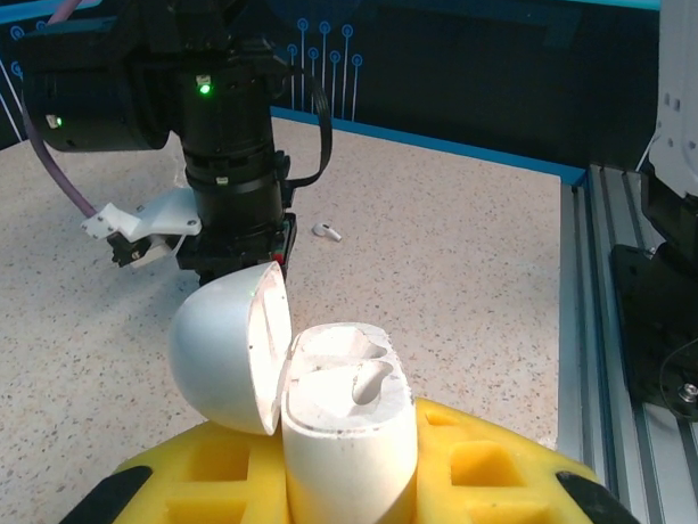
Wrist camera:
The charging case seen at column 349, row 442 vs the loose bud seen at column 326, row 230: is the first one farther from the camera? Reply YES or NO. NO.
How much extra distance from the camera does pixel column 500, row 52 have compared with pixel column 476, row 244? Approx. 12.6 centimetres.
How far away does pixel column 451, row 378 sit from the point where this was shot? Approx. 33.4 centimetres.
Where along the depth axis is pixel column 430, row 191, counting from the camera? Approx. 54.9 centimetres.
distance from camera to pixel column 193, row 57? Approx. 23.1 centimetres.
